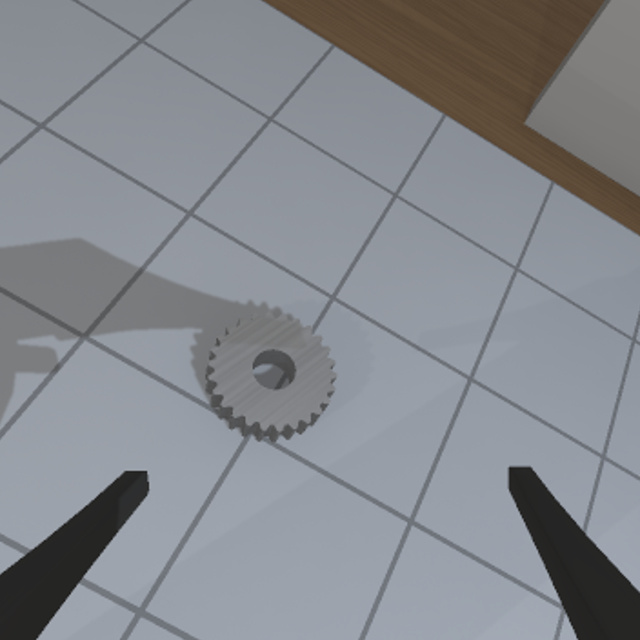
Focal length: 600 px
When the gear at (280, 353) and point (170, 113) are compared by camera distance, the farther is point (170, 113).
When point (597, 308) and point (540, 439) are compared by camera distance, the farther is point (597, 308).
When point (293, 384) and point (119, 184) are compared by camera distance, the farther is point (119, 184).
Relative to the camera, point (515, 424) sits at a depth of 8.2 inches.
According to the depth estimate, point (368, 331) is 8.3 inches from the camera.
